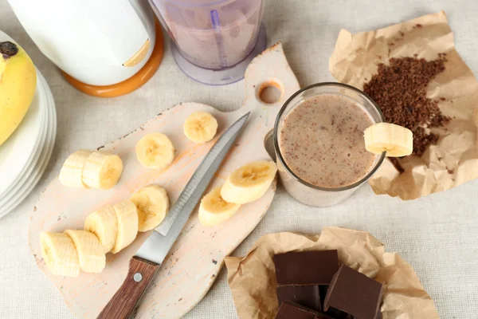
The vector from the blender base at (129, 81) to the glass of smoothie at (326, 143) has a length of 192 mm.
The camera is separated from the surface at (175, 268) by 583 mm.
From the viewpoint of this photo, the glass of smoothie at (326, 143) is 557 mm away.
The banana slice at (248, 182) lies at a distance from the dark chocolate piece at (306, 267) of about 82 mm.
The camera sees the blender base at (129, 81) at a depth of 631 mm.
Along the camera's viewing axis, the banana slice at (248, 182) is 568 mm out.
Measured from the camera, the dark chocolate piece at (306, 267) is 555 mm away.
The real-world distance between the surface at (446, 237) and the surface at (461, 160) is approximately 67 mm.
